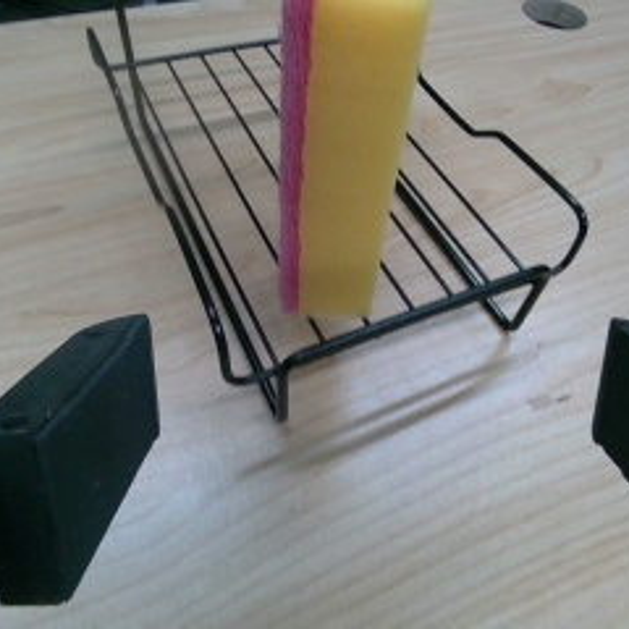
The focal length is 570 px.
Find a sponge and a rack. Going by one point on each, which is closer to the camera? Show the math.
Sponge: pixel (352, 40), depth ≈ 12.0 cm
Rack: pixel (197, 114), depth ≈ 31.5 cm
Comparison: 12.0 < 31.5
Closer to the camera: sponge
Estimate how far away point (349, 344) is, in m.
0.181
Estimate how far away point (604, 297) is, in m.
0.261
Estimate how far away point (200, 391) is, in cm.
21.6
